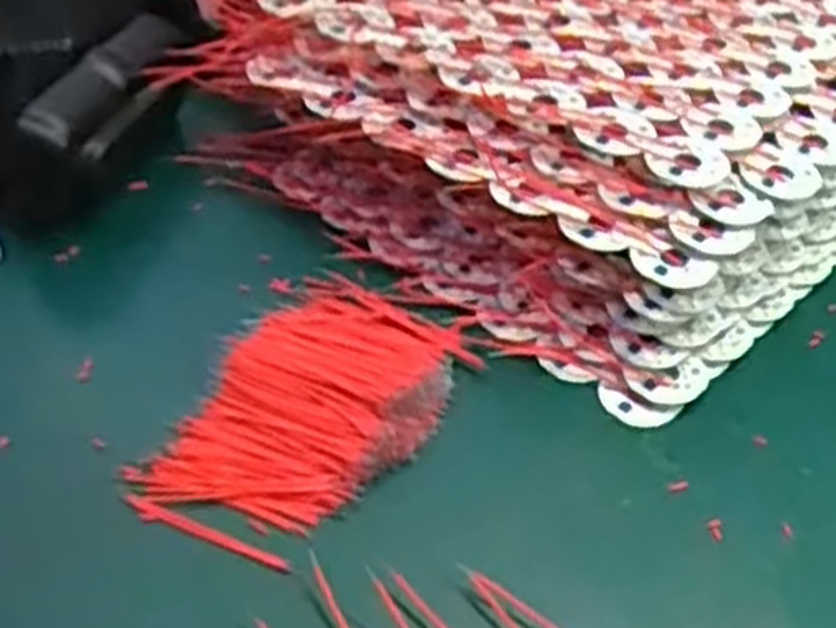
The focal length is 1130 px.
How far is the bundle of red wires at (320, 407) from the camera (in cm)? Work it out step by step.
Edges: (400, 307), (202, 542)
True size: about 10.6 cm
Size in pixels = sqrt((400 - 202)^2 + (542 - 307)^2) = 307 px
Distance from the camera = focal length * true size / size in pixels = 1130 * 10.6 / 307 = 39.0 cm
